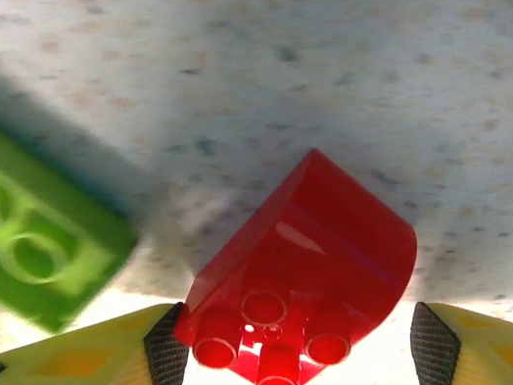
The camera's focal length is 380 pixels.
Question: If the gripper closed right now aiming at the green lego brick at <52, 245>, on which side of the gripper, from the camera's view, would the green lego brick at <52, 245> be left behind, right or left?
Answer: Left.

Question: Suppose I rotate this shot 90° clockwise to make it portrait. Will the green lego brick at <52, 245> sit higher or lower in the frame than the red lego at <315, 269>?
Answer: Higher.

